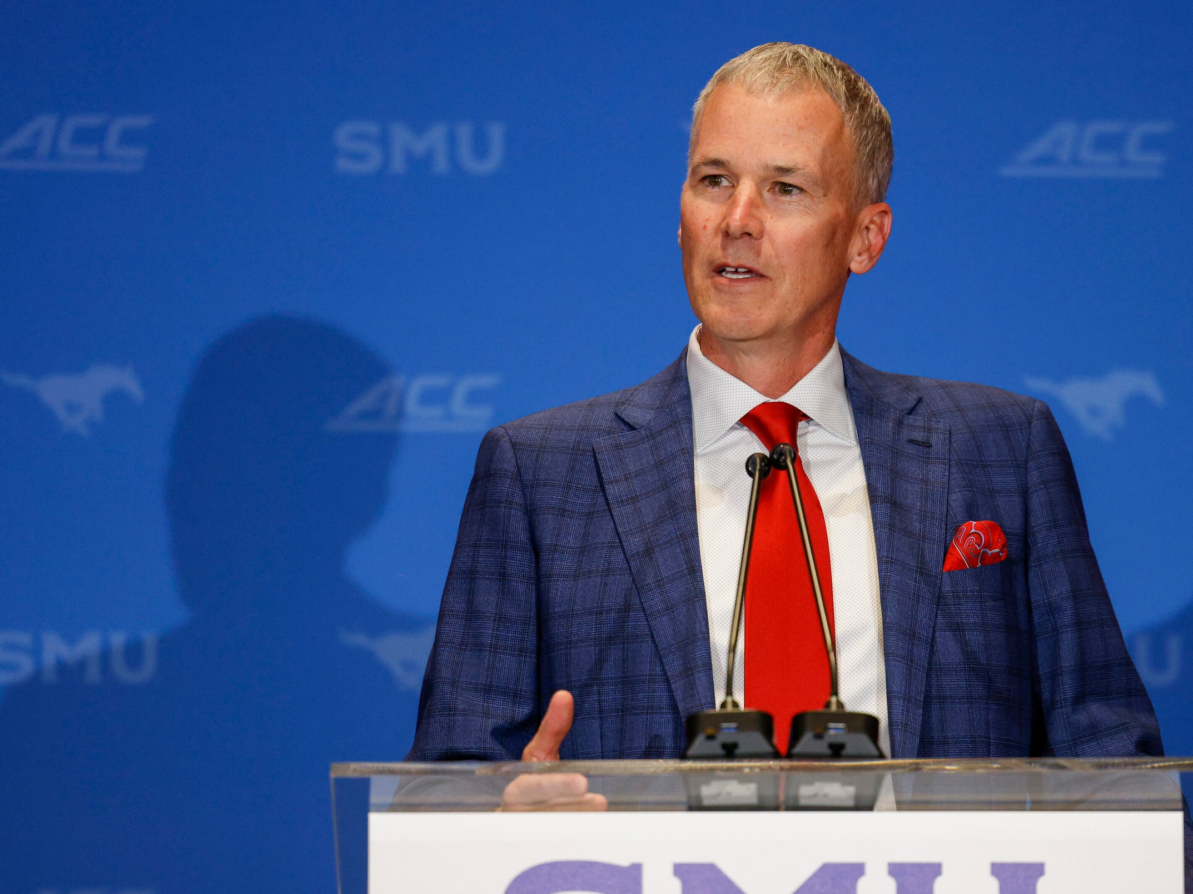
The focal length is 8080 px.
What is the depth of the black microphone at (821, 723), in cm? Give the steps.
Opposite edges: (793, 448), (807, 757)
True size parallel to the image plane ≈ 23.6 cm
Size in the image = sqrt((807 - 793)^2 + (757 - 448)^2) = 309 px
Depth = focal length * true size / size in the image = 8080 * 23.6 / 309 = 617.1 cm
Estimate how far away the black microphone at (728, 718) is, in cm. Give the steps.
Opposite edges: (749, 455), (757, 757)
True size parallel to the image plane ≈ 23.0 cm
Size in the image = sqrt((757 - 749)^2 + (757 - 455)^2) = 302 px
Depth = focal length * true size / size in the image = 8080 * 23.0 / 302 = 615.4 cm
